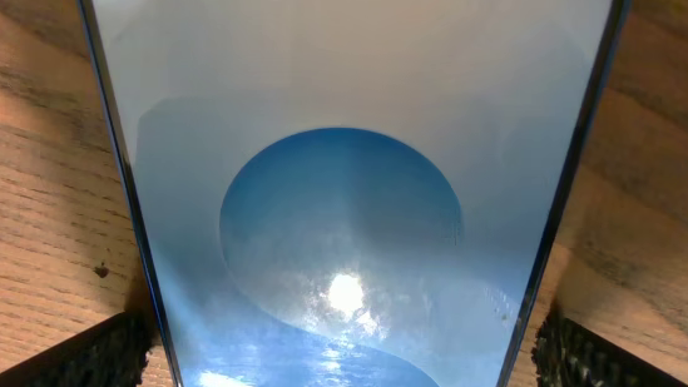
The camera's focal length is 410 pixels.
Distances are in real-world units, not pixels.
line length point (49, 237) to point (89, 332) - 0.022 meters.
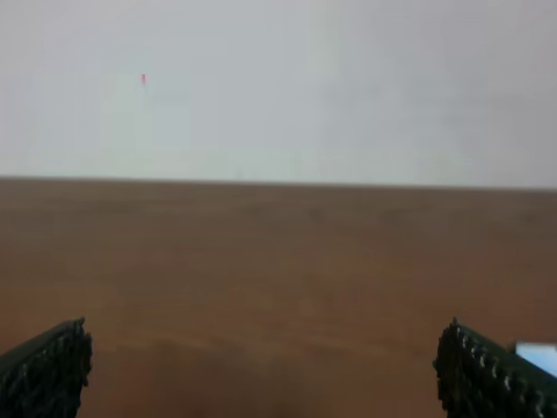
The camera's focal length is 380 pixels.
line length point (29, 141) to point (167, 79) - 0.261 meters.
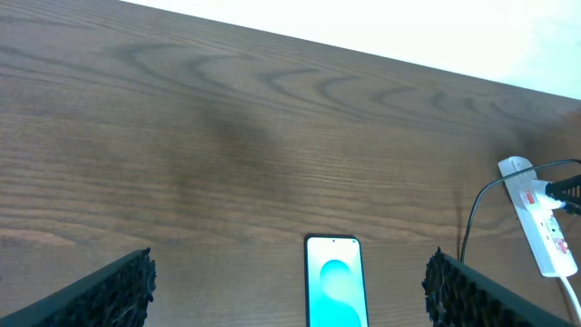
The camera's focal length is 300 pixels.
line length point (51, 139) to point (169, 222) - 0.161 meters.
